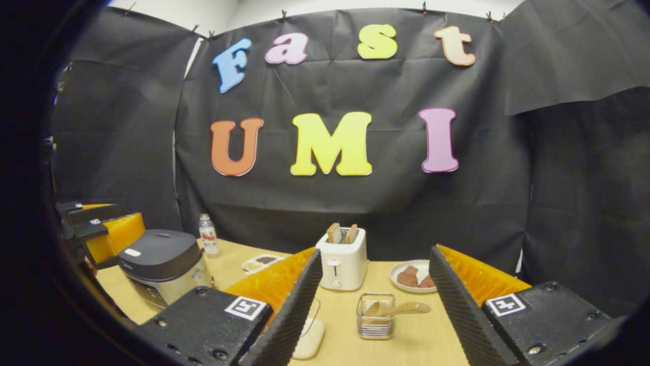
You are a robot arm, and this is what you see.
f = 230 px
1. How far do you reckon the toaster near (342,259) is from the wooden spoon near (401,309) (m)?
About 0.258 m.
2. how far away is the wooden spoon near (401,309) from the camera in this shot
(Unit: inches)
About 11.2 in.
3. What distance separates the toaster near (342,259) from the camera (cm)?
About 53.2 cm.
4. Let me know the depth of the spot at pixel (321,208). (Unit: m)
About 0.897 m.
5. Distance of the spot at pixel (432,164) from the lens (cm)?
About 75.9 cm.
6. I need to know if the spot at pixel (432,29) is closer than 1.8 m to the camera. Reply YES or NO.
YES.
